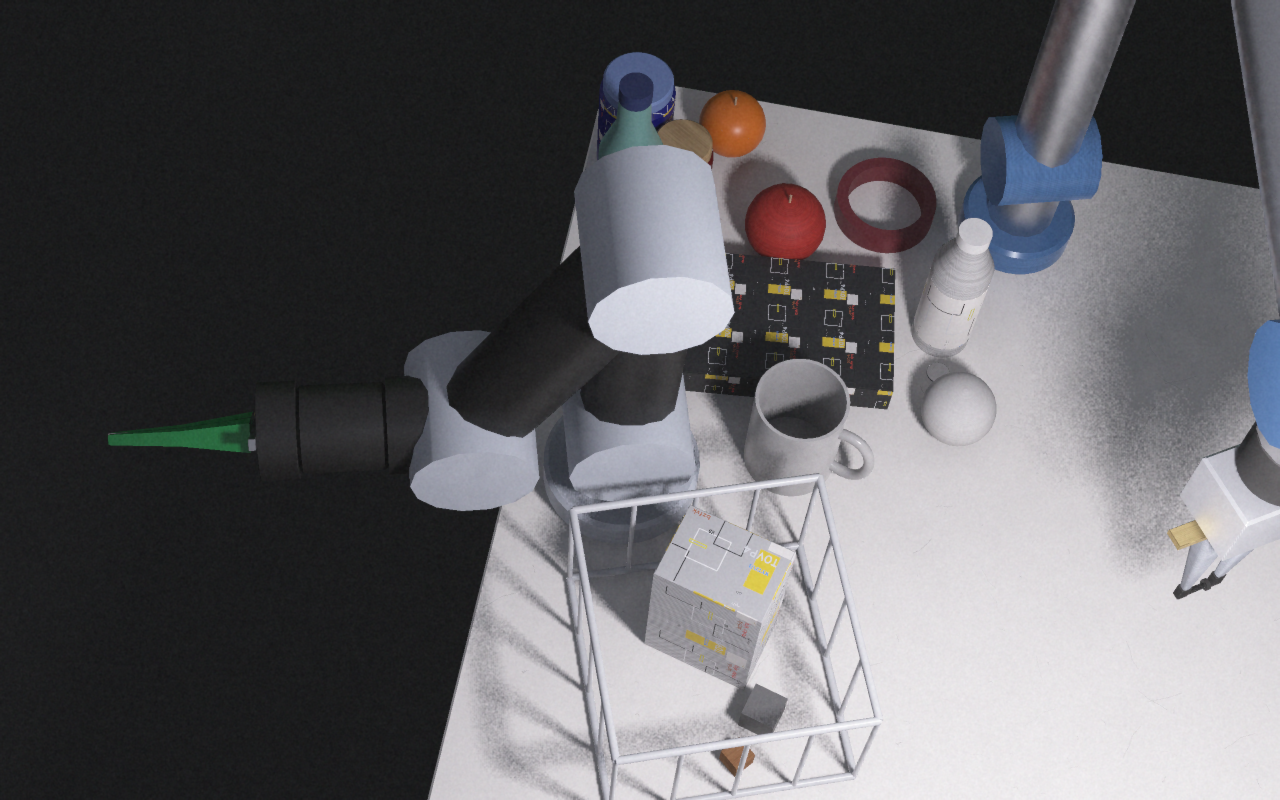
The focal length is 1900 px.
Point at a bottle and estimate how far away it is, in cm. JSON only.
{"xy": [954, 291], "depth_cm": 170.0}
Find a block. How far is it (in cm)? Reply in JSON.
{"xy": [734, 758], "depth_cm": 157.4}
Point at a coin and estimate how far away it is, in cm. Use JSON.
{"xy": [936, 371], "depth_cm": 178.8}
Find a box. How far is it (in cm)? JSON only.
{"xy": [717, 596], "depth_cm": 150.3}
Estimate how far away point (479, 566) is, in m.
2.502
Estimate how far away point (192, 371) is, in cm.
262.5
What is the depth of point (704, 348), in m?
1.750
